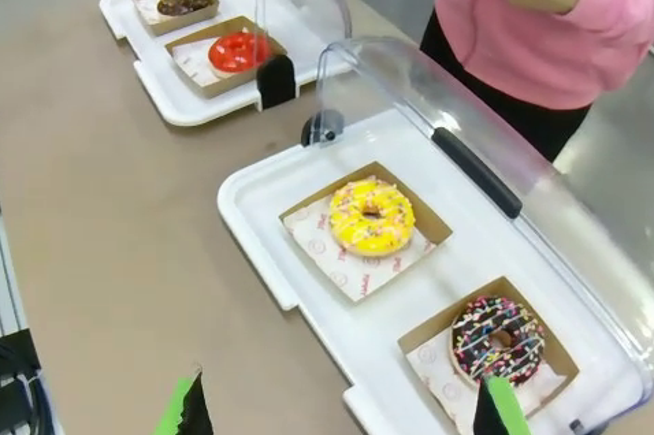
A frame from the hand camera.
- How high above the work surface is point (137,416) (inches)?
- 0 inches
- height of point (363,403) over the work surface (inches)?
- 1 inch
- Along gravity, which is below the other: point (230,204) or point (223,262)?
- Point (223,262)
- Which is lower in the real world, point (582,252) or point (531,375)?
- Point (531,375)
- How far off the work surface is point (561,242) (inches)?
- 7 inches
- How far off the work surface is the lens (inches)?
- 18 inches
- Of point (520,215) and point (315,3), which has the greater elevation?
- Point (520,215)
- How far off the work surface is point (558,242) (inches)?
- 7 inches
